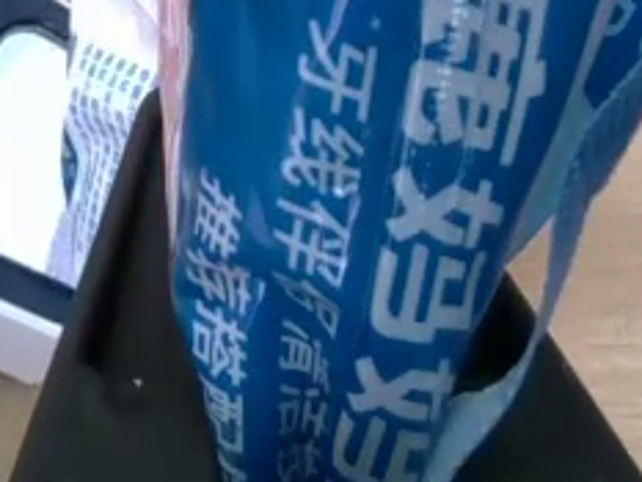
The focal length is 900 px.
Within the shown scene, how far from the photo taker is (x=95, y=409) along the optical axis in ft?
0.239

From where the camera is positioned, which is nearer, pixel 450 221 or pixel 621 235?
pixel 450 221

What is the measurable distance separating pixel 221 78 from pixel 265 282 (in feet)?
0.049

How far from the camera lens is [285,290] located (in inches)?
2.52

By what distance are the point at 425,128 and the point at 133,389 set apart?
3.5 centimetres

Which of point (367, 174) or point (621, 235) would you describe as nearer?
point (367, 174)

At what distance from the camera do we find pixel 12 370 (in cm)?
27.3

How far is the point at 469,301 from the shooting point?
64 mm

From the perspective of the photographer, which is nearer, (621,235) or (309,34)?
(309,34)

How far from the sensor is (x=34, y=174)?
229 mm

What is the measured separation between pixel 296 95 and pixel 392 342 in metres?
0.019

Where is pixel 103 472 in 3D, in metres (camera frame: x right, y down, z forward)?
(-0.017, 0.018, 0.069)

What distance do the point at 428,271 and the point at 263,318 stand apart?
0.041 feet

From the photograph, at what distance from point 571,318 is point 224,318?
1.469ft

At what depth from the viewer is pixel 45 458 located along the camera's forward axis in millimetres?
69

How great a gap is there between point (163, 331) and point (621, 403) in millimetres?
419

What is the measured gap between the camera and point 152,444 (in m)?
0.071

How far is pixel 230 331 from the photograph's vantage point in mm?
68

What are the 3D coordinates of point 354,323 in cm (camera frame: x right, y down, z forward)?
(0.2, 0.6, 6.4)

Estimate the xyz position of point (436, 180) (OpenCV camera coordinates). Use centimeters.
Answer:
(0.7, -0.4, 5.8)

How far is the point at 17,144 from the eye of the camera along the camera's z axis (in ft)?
0.741
